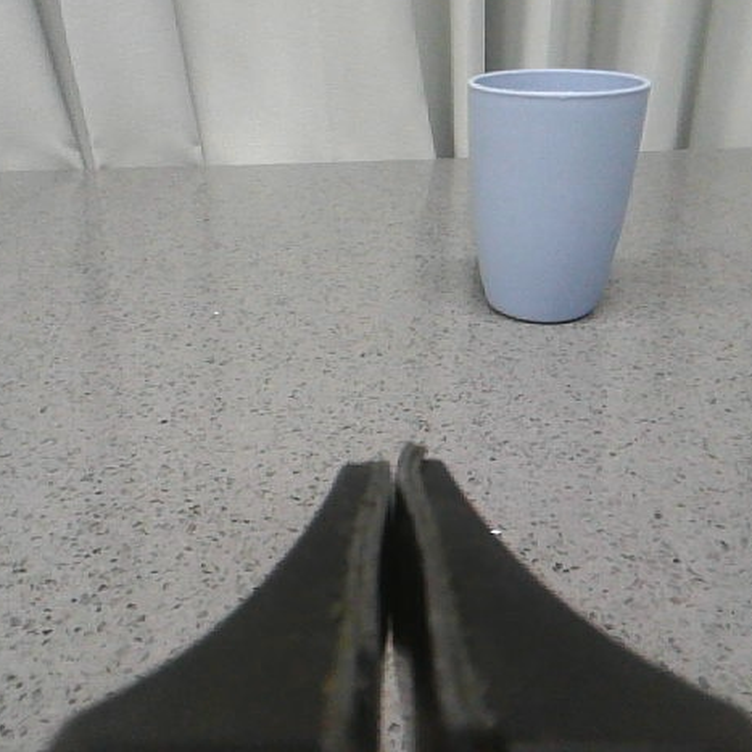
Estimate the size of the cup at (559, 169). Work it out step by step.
Actual span ≈ 12.1 cm
Endpoints: (559, 70), (559, 321)
Span in the image = 321 - 70 = 251 px
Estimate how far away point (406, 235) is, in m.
0.488
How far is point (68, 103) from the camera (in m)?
0.620
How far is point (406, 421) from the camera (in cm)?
29.0
